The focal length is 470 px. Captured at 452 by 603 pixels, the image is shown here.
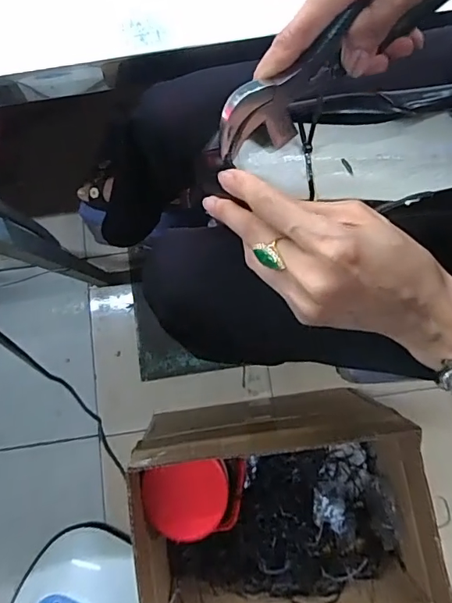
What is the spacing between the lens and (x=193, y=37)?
1.861 ft

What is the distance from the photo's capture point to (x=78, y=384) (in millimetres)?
1148

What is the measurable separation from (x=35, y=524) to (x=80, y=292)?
489 millimetres

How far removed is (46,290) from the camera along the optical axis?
3.893 feet

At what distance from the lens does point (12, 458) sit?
3.831 feet

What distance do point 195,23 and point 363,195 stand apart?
0.418 metres

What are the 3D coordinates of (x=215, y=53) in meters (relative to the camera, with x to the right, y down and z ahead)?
(-0.011, -0.246, 0.415)

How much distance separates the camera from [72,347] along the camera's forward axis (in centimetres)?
116.9

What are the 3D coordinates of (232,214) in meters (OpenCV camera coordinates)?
(0.003, -0.056, 0.280)

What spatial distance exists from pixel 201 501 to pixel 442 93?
2.511ft

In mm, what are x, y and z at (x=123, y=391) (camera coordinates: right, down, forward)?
(-244, 179, 1173)

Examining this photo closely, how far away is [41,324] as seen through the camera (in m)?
1.160

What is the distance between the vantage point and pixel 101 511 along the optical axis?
46.24 inches

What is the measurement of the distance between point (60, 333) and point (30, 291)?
12.9 centimetres

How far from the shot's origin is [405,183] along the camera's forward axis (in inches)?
11.39

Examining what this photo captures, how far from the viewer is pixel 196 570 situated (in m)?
1.071
